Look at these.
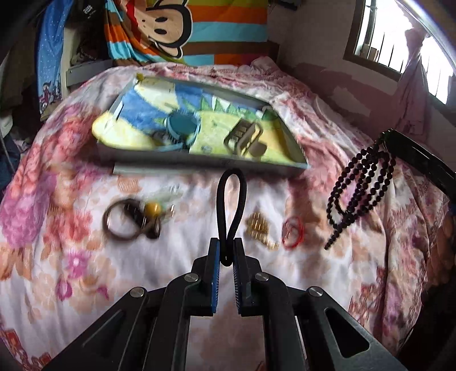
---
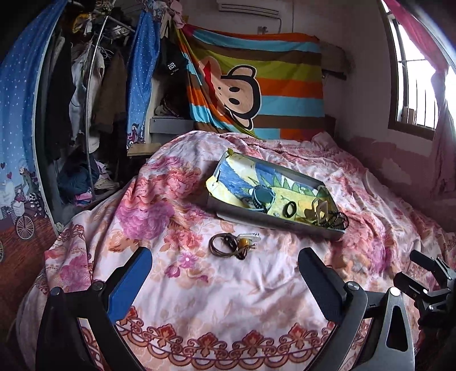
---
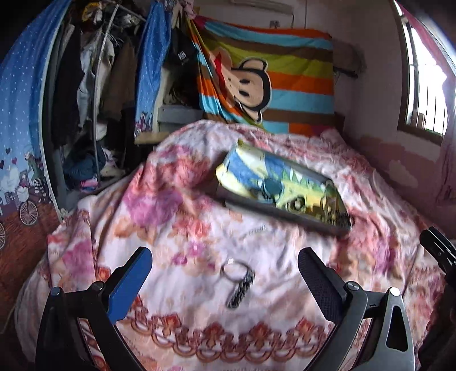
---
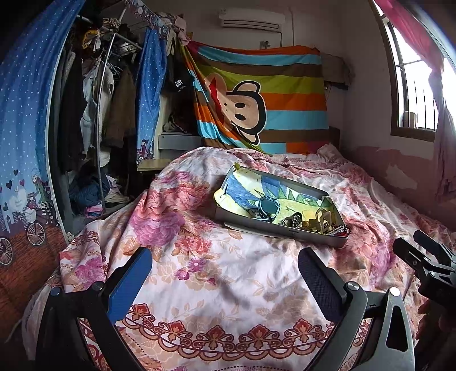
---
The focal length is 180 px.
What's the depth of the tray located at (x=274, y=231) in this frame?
About 38.0 cm
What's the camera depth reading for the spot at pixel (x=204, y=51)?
About 127.9 cm
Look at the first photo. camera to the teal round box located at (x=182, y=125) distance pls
About 25.1 cm
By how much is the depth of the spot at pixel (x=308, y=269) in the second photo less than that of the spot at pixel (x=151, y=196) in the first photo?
10.5 cm
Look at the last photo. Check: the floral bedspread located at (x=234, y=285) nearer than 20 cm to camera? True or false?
False
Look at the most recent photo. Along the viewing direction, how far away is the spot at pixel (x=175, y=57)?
About 113.5 cm
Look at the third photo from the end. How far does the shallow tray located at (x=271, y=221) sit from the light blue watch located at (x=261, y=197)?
About 7.2 cm
